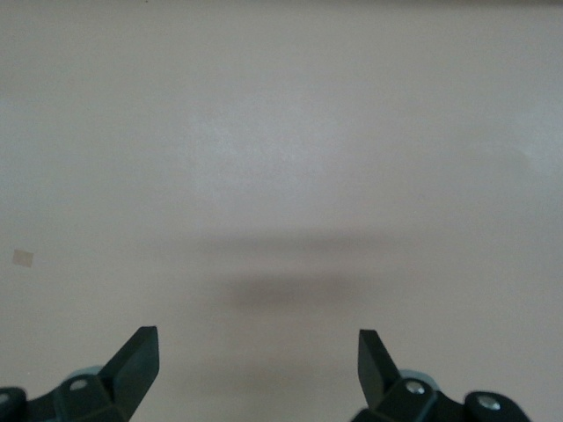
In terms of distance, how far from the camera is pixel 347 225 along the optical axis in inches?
22.00

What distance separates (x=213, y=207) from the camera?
548 millimetres

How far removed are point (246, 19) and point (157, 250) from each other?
392 millimetres

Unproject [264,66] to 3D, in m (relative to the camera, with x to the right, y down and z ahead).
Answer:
(-0.031, -0.230, 0.535)

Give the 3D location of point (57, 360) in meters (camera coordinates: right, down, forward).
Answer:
(-0.375, 0.246, 0.559)

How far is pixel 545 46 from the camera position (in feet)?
1.801

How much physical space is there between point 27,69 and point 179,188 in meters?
0.294

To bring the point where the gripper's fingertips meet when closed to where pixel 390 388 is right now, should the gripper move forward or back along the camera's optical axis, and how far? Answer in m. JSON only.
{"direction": "back", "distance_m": 0.054}

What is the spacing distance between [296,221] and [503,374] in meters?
0.451

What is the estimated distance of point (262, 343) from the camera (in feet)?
1.864

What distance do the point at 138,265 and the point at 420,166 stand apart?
19.22 inches

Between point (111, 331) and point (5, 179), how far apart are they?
0.963ft

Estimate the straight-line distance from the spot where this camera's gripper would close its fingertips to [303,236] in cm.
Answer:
39.6

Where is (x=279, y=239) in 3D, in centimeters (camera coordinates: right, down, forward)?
(-0.7, 4.4, 55.6)

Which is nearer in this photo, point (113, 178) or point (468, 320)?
point (113, 178)

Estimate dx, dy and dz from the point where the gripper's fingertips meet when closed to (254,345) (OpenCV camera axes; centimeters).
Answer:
(-3.8, 16.4, 40.4)

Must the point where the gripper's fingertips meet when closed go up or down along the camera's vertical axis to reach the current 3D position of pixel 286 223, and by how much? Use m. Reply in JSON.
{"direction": "up", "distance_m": 0.041}

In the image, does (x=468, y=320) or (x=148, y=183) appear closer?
(x=148, y=183)

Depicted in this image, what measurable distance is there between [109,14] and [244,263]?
44.2 cm

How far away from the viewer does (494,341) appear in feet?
1.911

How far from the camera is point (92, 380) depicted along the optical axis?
0.106 metres

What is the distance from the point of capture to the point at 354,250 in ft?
1.844

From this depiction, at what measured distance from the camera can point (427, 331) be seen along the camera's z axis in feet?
1.893

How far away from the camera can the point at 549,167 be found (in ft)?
1.850

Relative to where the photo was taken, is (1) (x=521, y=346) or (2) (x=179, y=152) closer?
(2) (x=179, y=152)
